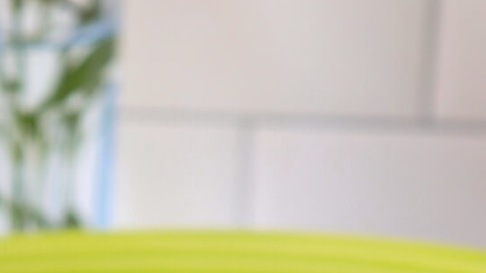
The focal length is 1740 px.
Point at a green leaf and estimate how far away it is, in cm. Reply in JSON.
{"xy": [83, 73], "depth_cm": 75.1}
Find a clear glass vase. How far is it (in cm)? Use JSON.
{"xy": [3, 77], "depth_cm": 74.3}
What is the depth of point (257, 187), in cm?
89.8
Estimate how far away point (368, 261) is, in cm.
69.4
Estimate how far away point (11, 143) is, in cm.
75.1
